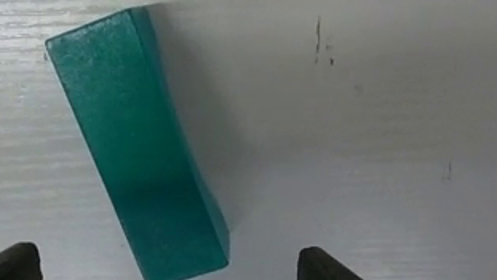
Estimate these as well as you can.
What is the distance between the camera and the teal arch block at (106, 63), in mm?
159

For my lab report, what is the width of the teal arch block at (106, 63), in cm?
2.4

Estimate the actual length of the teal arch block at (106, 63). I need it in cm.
7.3

